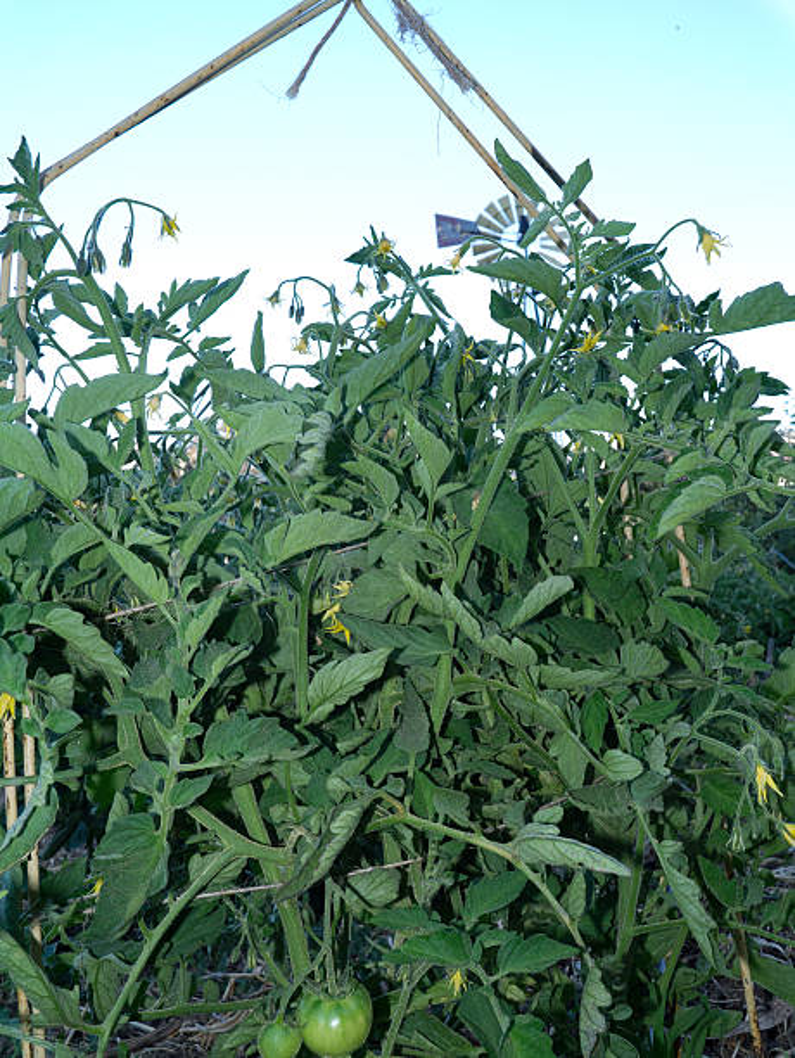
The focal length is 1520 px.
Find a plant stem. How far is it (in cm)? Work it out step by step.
Location: (510, 443)
Opposite edges: (451, 585), (579, 287)
Size in pixels = sqrt((579 - 451)**2 + (585 - 287)**2) = 324 px
Actual size ~ 26.0 cm
Depth = focal length * actual size / size in pixels = 1520 * 26.0 / 324 = 122.0 cm
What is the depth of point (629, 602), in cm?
139.8
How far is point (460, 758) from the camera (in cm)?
137.8
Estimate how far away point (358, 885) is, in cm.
132.3
